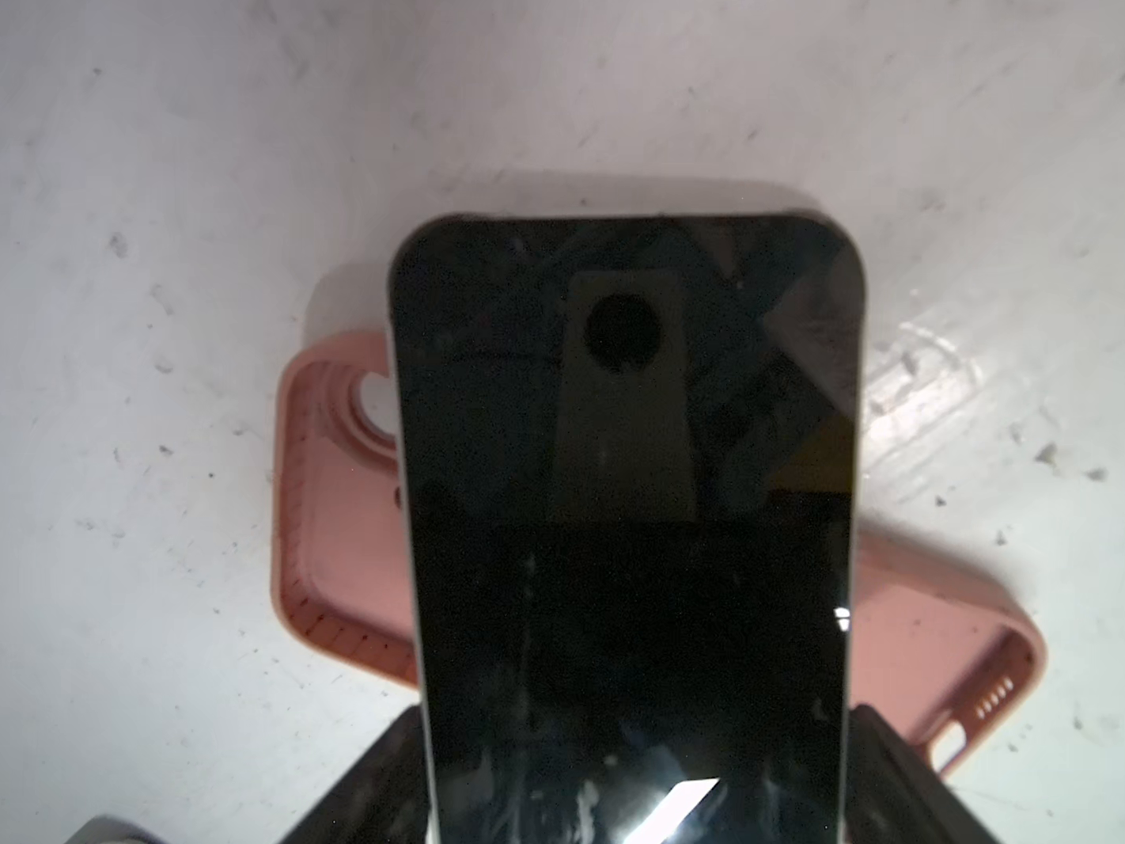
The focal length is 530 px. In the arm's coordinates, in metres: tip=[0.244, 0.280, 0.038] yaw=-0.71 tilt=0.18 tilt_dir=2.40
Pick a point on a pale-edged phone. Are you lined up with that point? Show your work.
Pale-edged phone: pixel (625, 535)
Where the gripper would land: (635, 731)
Gap right in the picture ≈ -0.002 m
Gap up in the picture ≈ 0.036 m
Picture right, in the arm's axes = (cos(yaw), sin(yaw)) = (cos(-0.71), sin(-0.71)) = (0.758, -0.652)
Picture up, in the arm's axes = (-sin(yaw), cos(yaw)) = (0.652, 0.758)
Move = gap right × picture right + gap up × picture up = -0.002 × (0.758, -0.652) + 0.036 × (0.652, 0.758) = (0.022, 0.029) m
New position = tip + move = (0.244, 0.280) + (0.022, 0.029) = (0.266, 0.309) m
Distance to move = √(0.022² + 0.029²) = 0.036 m
Lined up (within 0.02 m)? 0.036 ≥ 0.02, so no
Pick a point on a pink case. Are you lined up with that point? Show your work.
Pink case: pixel (342, 535)
Where the gripper would land: (635, 731)
Gap right in the picture ≈ -0.070 m
Gap up in the picture ≈ 0.014 m
Picture right, in the arm's axes = (cos(yaw), sin(yaw)) = (cos(-0.71), sin(-0.71)) = (0.758, -0.652)
Picture up, in the arm's axes = (-sin(yaw), cos(yaw)) = (0.652, 0.758)
Move = gap right × picture right + gap up × picture up = -0.070 × (0.758, -0.652) + 0.014 × (0.652, 0.758) = (-0.044, 0.056) m
New position = tip + move = (0.244, 0.280) + (-0.044, 0.056) = (0.200, 0.336) m
Distance to move = √((-0.044)² + 0.056²) = 0.071 m
Lined up (within 0.02 m)? 0.071 ≥ 0.02, so no
